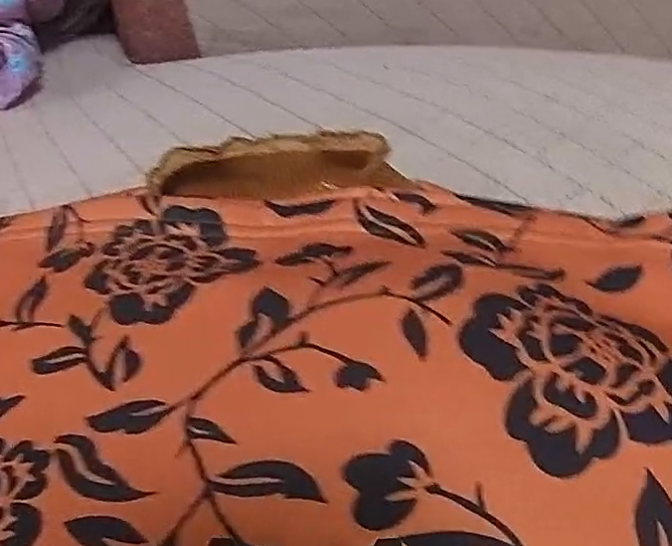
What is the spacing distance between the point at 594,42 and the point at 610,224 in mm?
327

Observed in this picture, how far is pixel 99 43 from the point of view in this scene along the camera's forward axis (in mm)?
592

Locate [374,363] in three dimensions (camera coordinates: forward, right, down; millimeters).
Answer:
(186, 12, 27)

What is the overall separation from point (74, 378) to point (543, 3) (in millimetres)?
468

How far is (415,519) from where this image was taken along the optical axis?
0.150 m

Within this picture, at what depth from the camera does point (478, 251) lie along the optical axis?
0.226 m

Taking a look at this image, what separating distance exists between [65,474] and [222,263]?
10.9 cm

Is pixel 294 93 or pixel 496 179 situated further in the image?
pixel 294 93

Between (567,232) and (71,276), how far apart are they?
0.690ft

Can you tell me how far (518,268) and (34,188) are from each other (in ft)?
1.028

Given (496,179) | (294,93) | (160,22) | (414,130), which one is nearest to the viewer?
(496,179)

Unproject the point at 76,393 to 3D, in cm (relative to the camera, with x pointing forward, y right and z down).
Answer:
(20.3, -9.2, 4.1)

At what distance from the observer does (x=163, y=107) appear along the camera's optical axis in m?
0.438

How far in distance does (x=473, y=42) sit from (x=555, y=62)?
0.091m

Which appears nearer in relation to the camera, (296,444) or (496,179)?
(296,444)

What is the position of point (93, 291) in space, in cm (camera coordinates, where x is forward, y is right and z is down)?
(24.6, -10.1, 0.5)

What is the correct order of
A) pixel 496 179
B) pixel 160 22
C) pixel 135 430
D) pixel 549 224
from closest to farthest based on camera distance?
pixel 135 430 < pixel 549 224 < pixel 496 179 < pixel 160 22

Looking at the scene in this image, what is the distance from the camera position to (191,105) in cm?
43.1

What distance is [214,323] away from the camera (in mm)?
219

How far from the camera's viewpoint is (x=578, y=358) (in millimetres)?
174

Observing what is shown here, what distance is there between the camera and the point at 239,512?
0.509ft

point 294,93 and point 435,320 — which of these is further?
point 294,93

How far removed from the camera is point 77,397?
0.202m
